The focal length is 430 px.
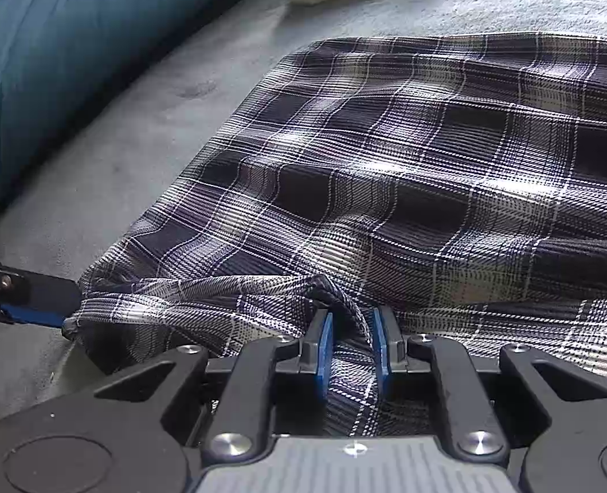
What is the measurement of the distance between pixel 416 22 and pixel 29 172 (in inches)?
20.52

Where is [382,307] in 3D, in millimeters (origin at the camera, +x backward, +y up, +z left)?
(-125, -18, -23)

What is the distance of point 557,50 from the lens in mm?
159

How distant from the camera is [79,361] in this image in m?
0.215

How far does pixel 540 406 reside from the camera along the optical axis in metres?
0.059

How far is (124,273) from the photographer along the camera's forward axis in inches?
8.58

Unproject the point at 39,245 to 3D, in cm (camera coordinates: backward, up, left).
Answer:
(-35.3, -0.2, 25.6)

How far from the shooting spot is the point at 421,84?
0.661ft

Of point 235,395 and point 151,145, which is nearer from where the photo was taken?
point 235,395

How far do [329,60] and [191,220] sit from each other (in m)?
0.133

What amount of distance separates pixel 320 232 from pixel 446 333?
73mm

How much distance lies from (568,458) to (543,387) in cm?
2.0

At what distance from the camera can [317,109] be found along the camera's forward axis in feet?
0.772

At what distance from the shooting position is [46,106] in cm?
45.5

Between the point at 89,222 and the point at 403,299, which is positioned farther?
the point at 89,222

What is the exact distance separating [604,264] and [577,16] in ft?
0.649

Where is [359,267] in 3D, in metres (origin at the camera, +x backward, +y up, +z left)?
(-0.167, -0.008, -0.022)

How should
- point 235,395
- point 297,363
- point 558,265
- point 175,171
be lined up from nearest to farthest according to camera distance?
point 235,395, point 297,363, point 558,265, point 175,171

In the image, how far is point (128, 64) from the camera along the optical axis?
498mm

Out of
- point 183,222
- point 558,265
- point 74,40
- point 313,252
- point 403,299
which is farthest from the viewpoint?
point 74,40

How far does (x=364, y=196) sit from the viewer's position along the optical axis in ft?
0.589

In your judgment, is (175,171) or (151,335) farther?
(175,171)

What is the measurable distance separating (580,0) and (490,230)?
21.7cm
